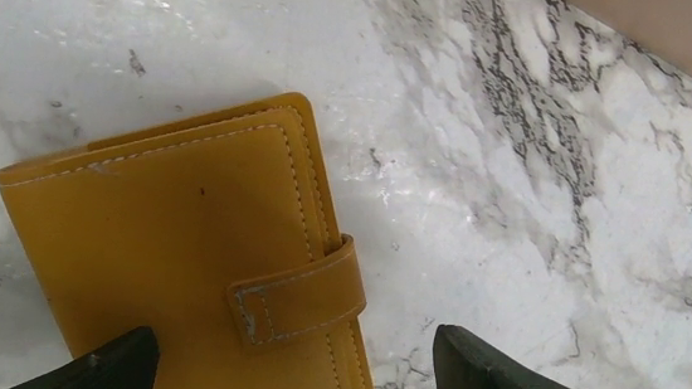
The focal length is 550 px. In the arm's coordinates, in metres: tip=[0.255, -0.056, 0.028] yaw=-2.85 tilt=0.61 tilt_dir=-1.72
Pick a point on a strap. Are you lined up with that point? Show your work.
Strap: pixel (287, 305)
Spot straight below the gripper: (294, 336)
Offset right in the image ≈ -0.002 m
Offset up in the image ≈ 0.010 m
Image right, in the arm's axes = (cos(yaw), sin(yaw)) = (cos(-2.85), sin(-2.85)) = (-0.958, -0.287)
Image up, in the arm's axes = (-sin(yaw), cos(yaw)) = (0.287, -0.958)
Move = offset right · image right + offset up · image up = -0.002 · (-0.958, -0.287) + 0.010 · (0.287, -0.958) = (0.005, -0.009) m
New position = tip + move = (0.255, -0.056) + (0.005, -0.009) = (0.260, -0.065) m
Length of the move = √(0.005² + (-0.009)²) = 0.010 m
Lined up (within 0.02 m)? 0.010 < 0.02, so yes
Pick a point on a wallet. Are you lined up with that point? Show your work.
Wallet: pixel (184, 242)
Spot straight below the gripper: (294, 336)
Offset right in the image ≈ -0.027 m
Offset up in the image ≈ 0.028 m
Image right, in the arm's axes = (cos(yaw), sin(yaw)) = (cos(-2.85), sin(-2.85)) = (-0.958, -0.287)
Image up, in the arm's axes = (-sin(yaw), cos(yaw)) = (0.287, -0.958)
Move = offset right · image right + offset up · image up = -0.027 · (-0.958, -0.287) + 0.028 · (0.287, -0.958) = (0.034, -0.019) m
New position = tip + move = (0.255, -0.056) + (0.034, -0.019) = (0.289, -0.075) m
Length of the move = √(0.034² + (-0.019)²) = 0.039 m
Lined up (within 0.02 m)? 0.039 ≥ 0.02, so no
